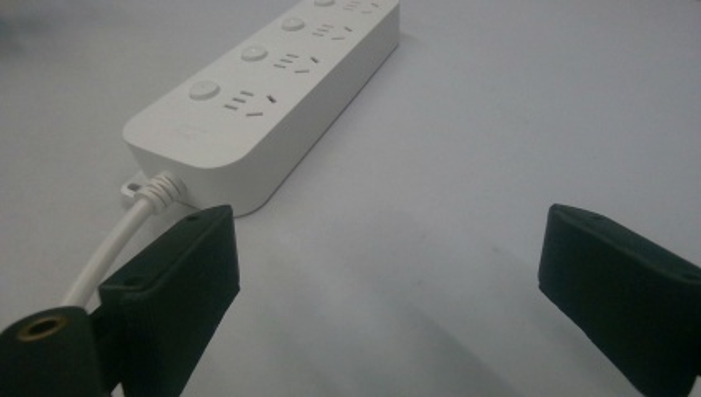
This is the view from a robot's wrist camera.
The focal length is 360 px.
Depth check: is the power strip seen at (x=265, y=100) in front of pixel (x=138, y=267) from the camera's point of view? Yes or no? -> No
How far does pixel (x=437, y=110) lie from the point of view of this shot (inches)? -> 8.6 in
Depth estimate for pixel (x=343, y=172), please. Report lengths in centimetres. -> 18.4 cm
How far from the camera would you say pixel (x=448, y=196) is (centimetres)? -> 17.0 cm
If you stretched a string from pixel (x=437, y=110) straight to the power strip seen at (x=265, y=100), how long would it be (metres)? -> 0.104 m
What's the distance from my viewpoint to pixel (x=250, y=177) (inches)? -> 6.1 in
